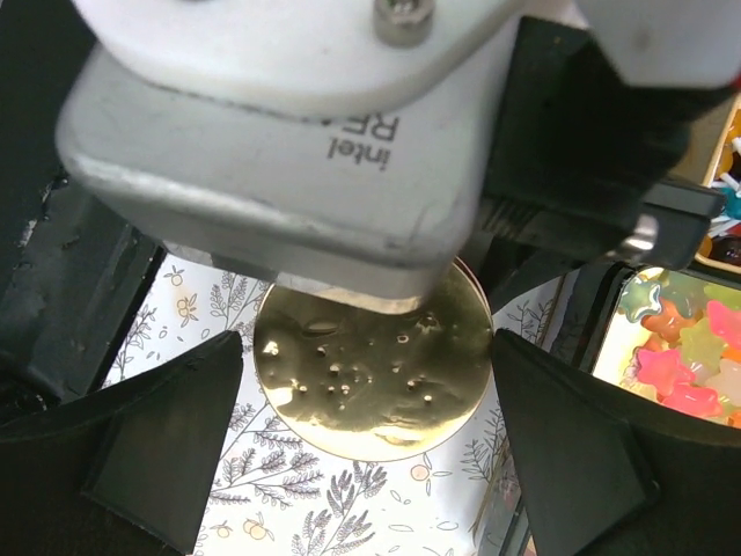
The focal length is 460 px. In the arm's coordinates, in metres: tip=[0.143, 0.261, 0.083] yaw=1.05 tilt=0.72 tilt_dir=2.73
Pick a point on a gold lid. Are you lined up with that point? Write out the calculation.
Gold lid: at (374, 387)
Going straight down, the gripper lands at: (367, 338)
Gap right in the image ≈ 0.002 m
Gap up in the image ≈ -0.017 m
Image right, in the arm's axes = (cos(yaw), sin(yaw)) = (cos(1.05), sin(1.05)) = (0.498, 0.867)
Image up, in the arm's axes = (-sin(yaw), cos(yaw)) = (-0.867, 0.498)
Move = gap right · image right + gap up · image up = 0.002 · (0.498, 0.867) + (-0.017) · (-0.867, 0.498) = (0.016, -0.007) m
Goal = tip + move = (0.143, 0.261) + (0.016, -0.007) = (0.159, 0.254) m
Length of the move = √(0.016² + (-0.007)²) = 0.017 m
Lined up (within 0.02 m)? 0.017 < 0.02, so yes
